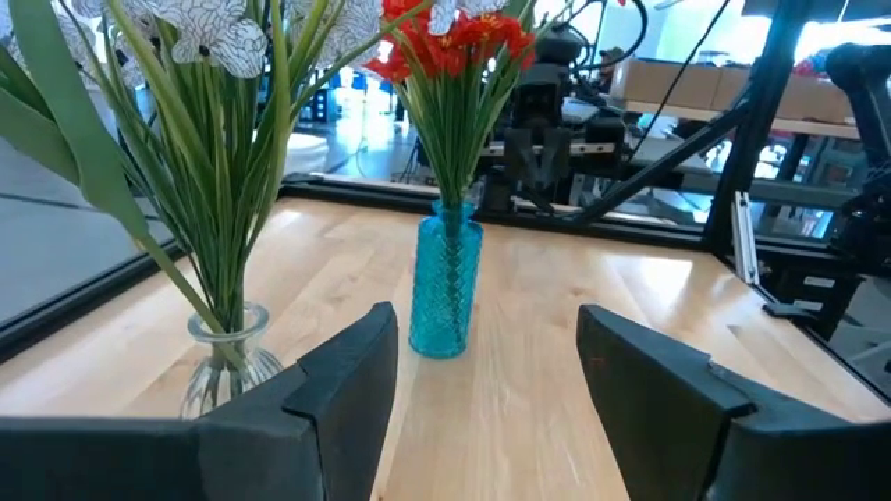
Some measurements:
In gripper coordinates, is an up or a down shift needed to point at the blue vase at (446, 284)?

down

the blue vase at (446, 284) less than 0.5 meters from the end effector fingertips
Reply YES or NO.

YES

